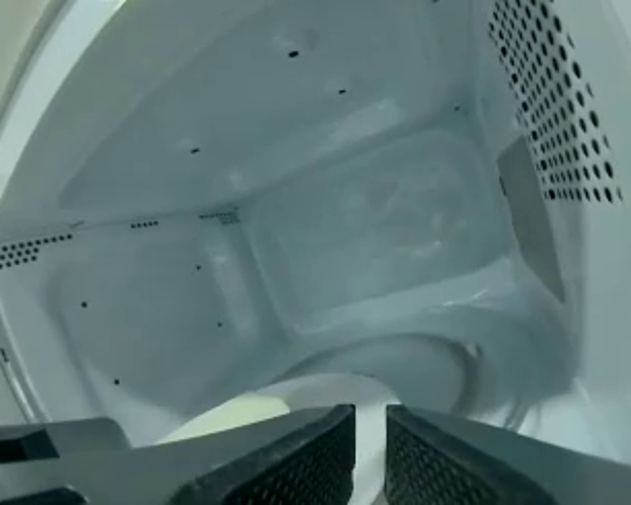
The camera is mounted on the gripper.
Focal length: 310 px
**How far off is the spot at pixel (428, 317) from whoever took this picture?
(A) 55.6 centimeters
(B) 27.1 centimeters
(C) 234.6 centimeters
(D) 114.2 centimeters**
(B)

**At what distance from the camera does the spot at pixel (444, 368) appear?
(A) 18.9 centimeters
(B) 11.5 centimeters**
(A)

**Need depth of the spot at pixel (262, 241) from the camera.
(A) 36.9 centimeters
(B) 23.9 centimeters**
(A)

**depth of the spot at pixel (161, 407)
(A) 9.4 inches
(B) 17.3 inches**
(A)

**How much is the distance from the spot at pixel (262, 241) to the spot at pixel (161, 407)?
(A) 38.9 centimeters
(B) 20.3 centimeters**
(B)

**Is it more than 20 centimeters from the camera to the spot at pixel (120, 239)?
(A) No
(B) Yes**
(B)

